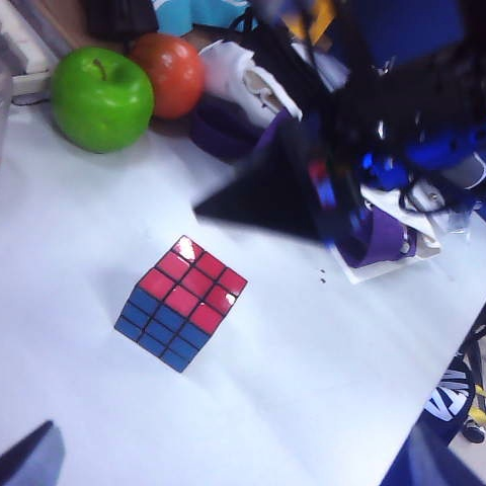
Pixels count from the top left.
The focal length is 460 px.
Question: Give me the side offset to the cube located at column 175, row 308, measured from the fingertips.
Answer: 0.053 meters to the left

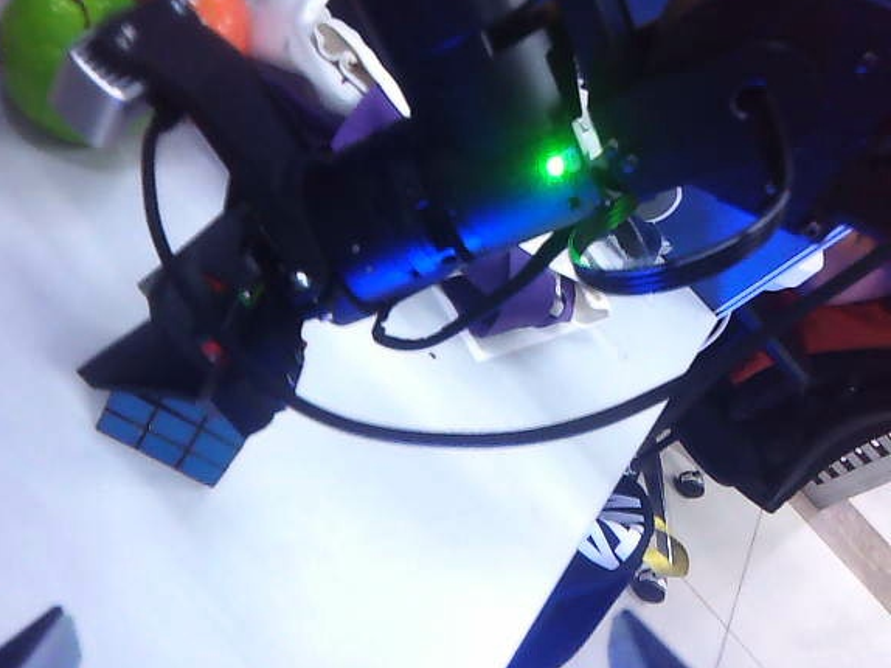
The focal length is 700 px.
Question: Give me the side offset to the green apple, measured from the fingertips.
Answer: 0.160 meters to the left

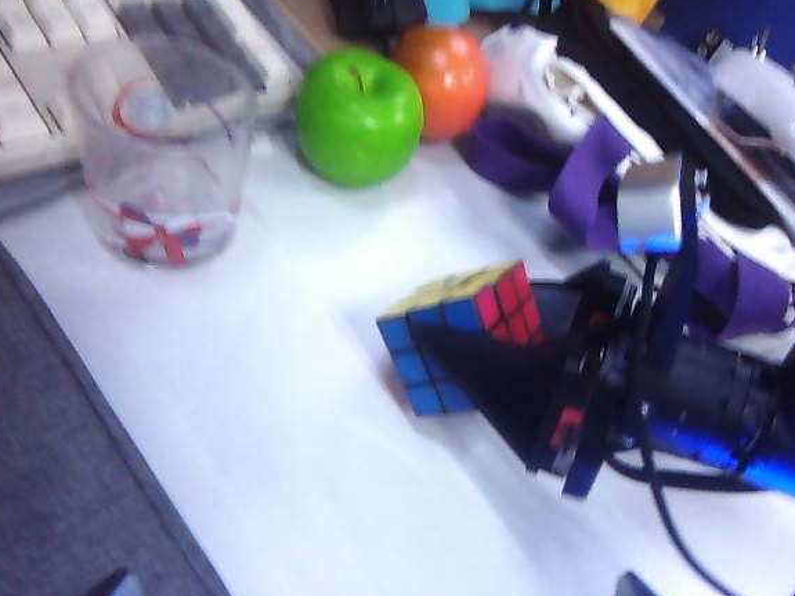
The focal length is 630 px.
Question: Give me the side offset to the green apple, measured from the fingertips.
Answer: 0.037 meters to the left

